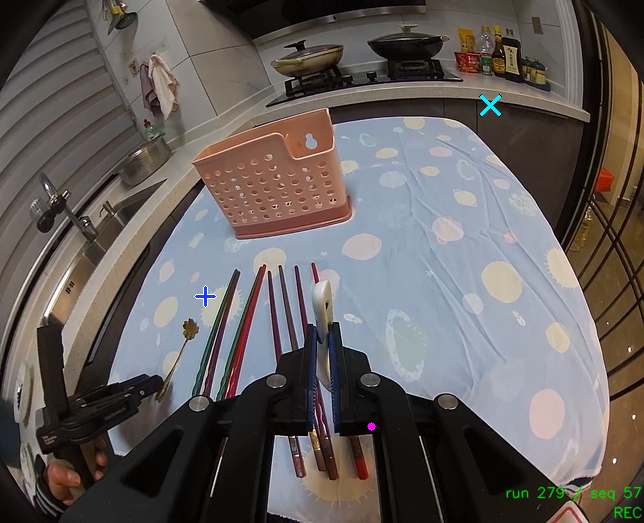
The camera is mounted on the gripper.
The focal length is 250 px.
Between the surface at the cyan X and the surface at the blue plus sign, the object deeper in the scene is the surface at the cyan X.
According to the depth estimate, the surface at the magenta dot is 6 cm from the camera.
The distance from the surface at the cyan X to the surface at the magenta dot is 92 cm.
